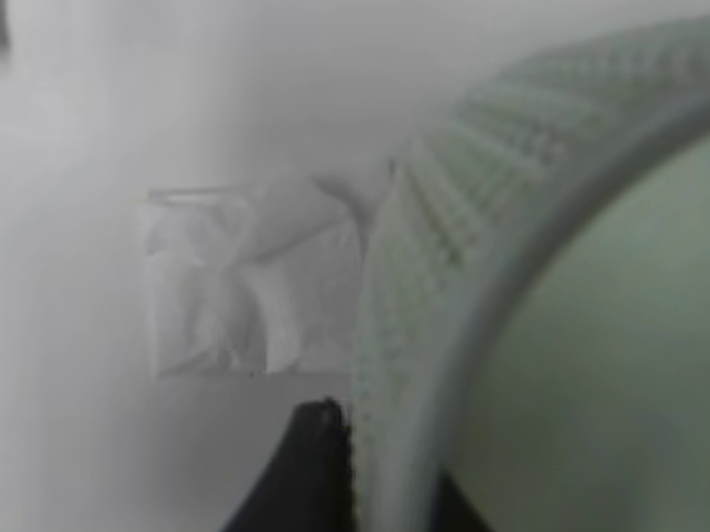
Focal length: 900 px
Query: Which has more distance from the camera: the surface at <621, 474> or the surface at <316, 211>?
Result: I think the surface at <316, 211>.
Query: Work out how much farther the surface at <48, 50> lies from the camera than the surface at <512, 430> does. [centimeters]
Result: About 3.0 cm further away.
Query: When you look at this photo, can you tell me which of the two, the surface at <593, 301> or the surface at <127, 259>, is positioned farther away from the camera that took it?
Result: It's the surface at <127, 259>.
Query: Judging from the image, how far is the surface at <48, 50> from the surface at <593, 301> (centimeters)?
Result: The distance is about 12.2 cm.
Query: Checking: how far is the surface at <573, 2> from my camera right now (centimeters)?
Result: It's about 20.4 cm away.
